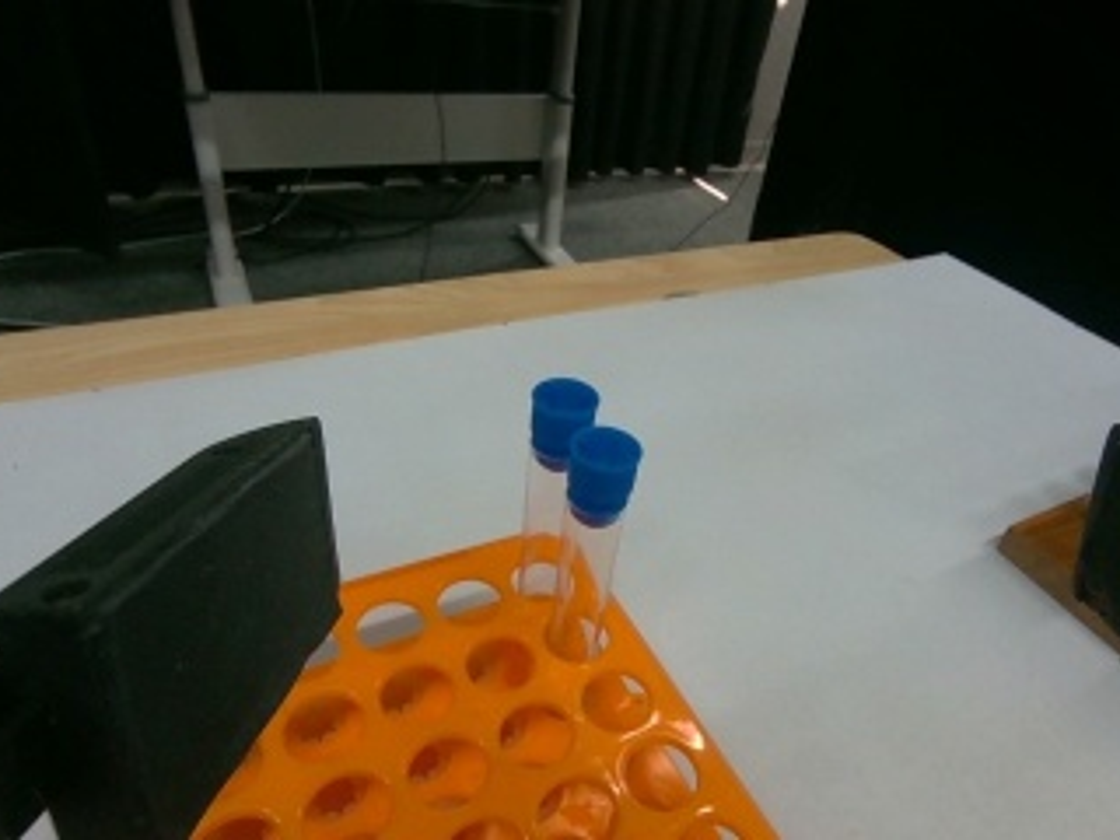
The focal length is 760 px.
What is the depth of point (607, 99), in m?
2.30
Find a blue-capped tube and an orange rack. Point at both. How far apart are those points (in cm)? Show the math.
Blue-capped tube: pixel (603, 446), depth ≈ 17.3 cm
Orange rack: pixel (449, 736), depth ≈ 18.3 cm
Gap in the image plane ≈ 8.0 cm
Depth gap = 18.3 - 17.3 = 1.0 cm
Distance = √(gap in the image plane² + depth gap²) = √(8.0² + 1.0²) = 8.1 cm
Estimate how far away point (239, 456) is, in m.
0.07
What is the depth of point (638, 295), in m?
0.54
